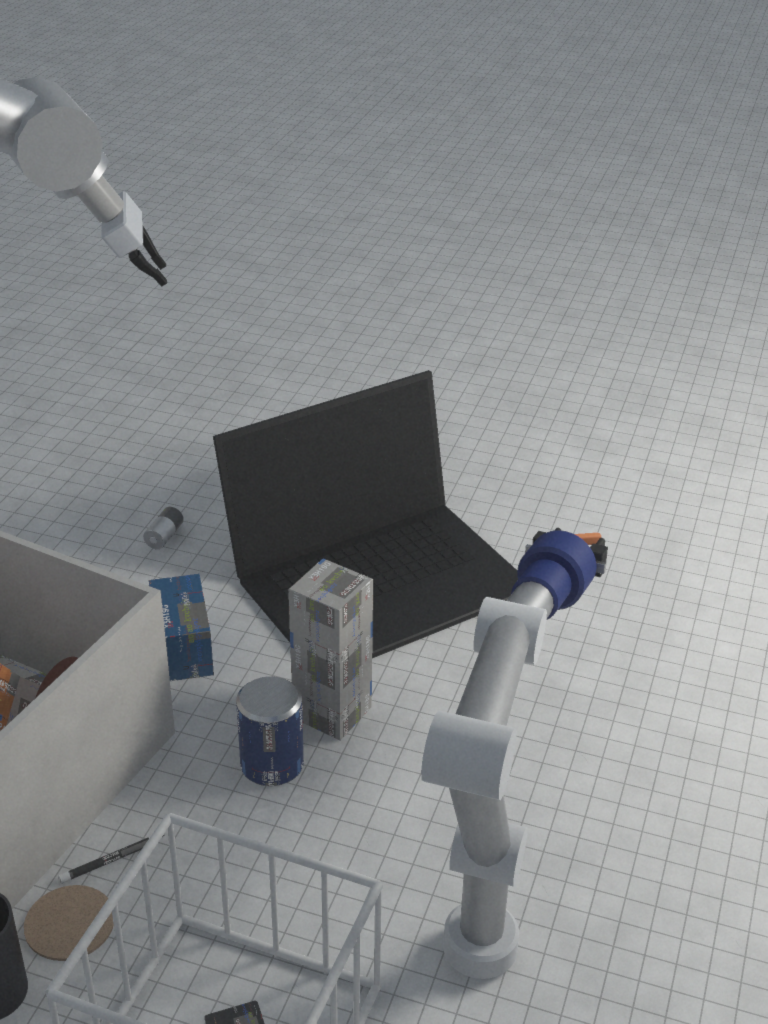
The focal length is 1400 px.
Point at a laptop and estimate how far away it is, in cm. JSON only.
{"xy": [357, 511], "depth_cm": 196.8}
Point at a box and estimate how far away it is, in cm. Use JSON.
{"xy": [332, 646], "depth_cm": 158.8}
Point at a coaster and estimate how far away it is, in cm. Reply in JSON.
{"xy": [65, 921], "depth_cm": 144.8}
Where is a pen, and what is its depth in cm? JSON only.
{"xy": [102, 861], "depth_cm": 150.7}
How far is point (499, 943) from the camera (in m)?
1.396
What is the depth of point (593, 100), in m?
3.474
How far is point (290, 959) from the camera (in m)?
1.411
